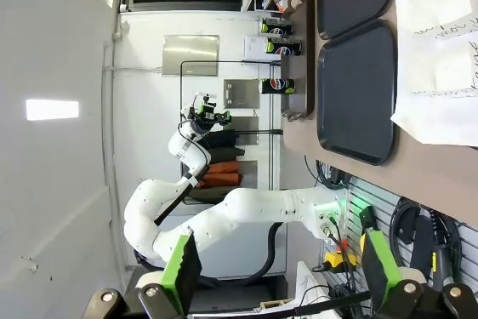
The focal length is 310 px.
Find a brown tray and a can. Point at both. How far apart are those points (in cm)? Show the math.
Brown tray: at (298, 68), depth ~ 97.3 cm
Can: at (269, 86), depth ~ 97.9 cm
Gap in the image plane ~ 11.1 cm
Depth gap = 97.9 - 97.3 = 0.6 cm
Distance = sqrt(gap in the image plane**2 + depth gap**2) = sqrt(11.1**2 + 0.6**2) = 11.1 cm
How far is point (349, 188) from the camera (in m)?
0.960
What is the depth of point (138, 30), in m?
3.605
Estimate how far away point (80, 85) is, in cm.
276.9
